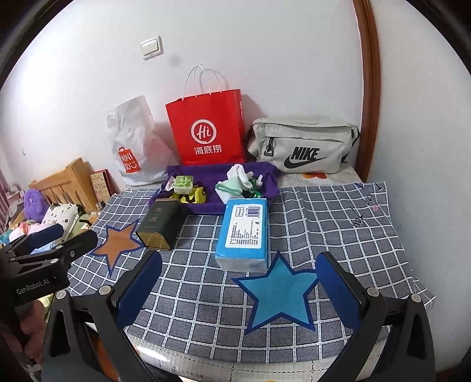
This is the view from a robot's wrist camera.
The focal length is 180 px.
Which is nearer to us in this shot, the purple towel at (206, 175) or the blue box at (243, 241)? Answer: blue box
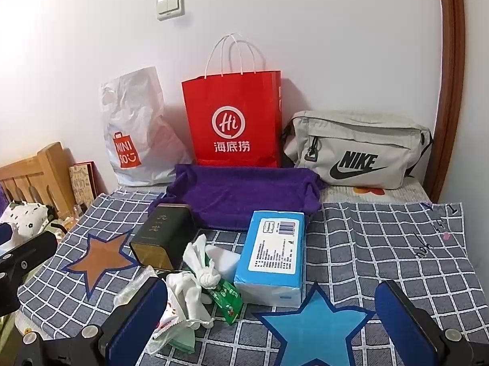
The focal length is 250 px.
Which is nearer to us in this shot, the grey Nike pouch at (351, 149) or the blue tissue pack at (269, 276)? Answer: blue tissue pack
